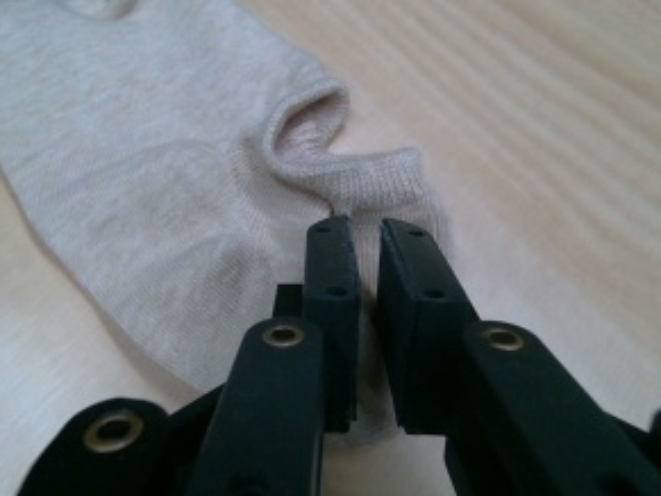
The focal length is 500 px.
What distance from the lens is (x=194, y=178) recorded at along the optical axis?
4.14 inches

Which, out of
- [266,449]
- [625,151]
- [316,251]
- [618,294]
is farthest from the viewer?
[625,151]

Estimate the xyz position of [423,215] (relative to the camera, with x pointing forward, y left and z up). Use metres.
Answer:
(0.108, -0.020, 0.007)

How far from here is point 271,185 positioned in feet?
0.353

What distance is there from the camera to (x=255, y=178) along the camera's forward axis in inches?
4.28

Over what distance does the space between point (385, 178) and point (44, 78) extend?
89 millimetres

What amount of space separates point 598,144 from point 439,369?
4.03 inches

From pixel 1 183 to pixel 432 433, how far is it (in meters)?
0.110

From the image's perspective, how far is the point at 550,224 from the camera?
128 millimetres

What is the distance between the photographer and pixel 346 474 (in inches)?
3.88

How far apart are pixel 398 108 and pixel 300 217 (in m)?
0.056

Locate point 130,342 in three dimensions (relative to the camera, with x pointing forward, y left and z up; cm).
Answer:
(9.3, 3.8, -1.8)

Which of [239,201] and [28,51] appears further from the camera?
[28,51]

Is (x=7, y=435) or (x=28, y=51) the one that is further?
(x=28, y=51)

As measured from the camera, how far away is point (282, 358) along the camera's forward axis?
0.064 metres

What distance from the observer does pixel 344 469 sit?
9.9 centimetres

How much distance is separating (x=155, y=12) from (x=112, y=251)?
0.267ft

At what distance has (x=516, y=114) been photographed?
0.144 metres

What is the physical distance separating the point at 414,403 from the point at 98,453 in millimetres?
45

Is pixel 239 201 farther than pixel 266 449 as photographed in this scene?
Yes

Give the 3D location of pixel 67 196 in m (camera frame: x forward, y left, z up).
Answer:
(0.102, 0.055, 0.011)

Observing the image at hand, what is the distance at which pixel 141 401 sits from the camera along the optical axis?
0.062 metres

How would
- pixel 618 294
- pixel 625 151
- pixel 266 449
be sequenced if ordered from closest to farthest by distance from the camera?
1. pixel 266 449
2. pixel 618 294
3. pixel 625 151
